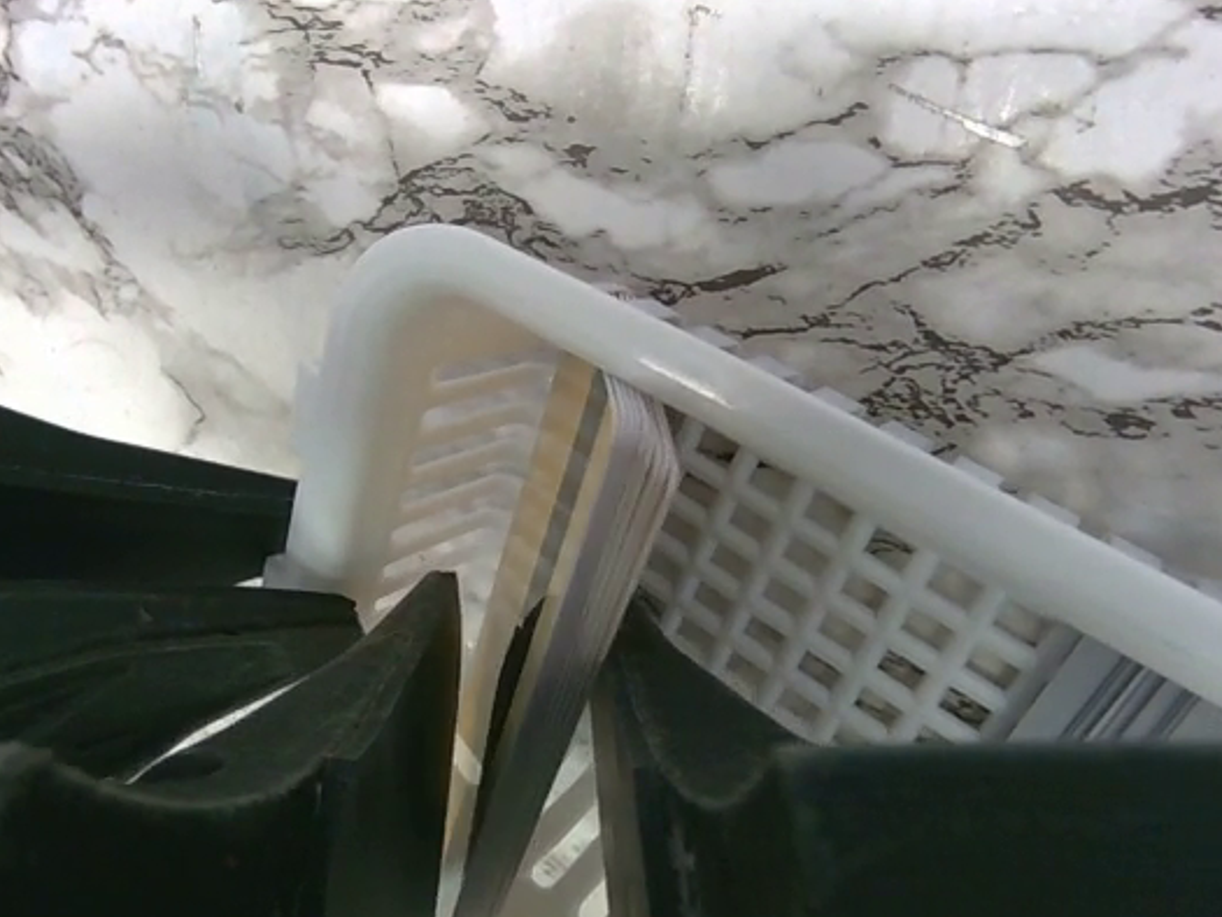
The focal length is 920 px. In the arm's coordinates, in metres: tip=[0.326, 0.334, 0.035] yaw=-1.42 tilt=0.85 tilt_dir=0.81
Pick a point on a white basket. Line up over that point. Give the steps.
White basket: pixel (864, 583)
Going straight down, the gripper lands at: (520, 593)
Error right in the picture ≈ 0.051 m
Error up in the picture ≈ 0.007 m
Picture right, in the arm's axes = (cos(yaw), sin(yaw)) = (cos(-1.42), sin(-1.42)) = (0.150, -0.989)
Picture up, in the arm's axes = (-sin(yaw), cos(yaw)) = (0.989, 0.150)
Move = error right × picture right + error up × picture up = 0.051 × (0.150, -0.989) + 0.007 × (0.989, 0.150) = (0.015, -0.049) m
New position = tip + move = (0.326, 0.334) + (0.015, -0.049) = (0.341, 0.285) m
Distance to move = √(0.015² + (-0.049)²) = 0.051 m
Lined up before the move (within 0.02 m)? 0.051 ≥ 0.02, so no
